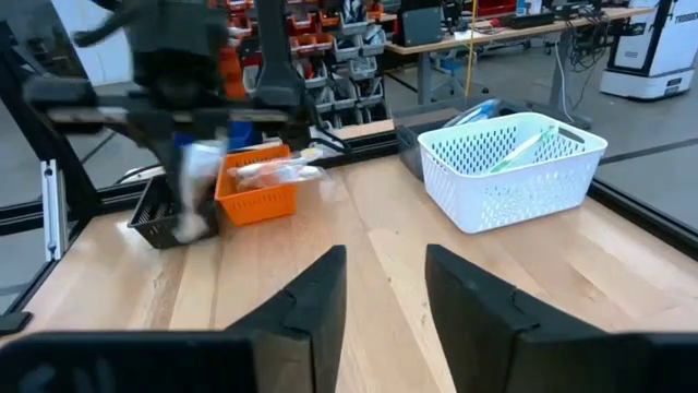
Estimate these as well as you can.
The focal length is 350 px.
[request] How far in the gripper's pointing direction does the white basket at 485,201 lie beyond the fingertips, in mm? Reply in plain English.
[reply] Along where the gripper points, the separation between its tips and the white basket at 485,201 is 277 millimetres.
[request] Sideways move to line up with the white basket at 485,201, please. Give it in mm. Reply in plain English.
[reply] Compared with the fingertips, the white basket at 485,201 sits off to the side by 142 millimetres right.
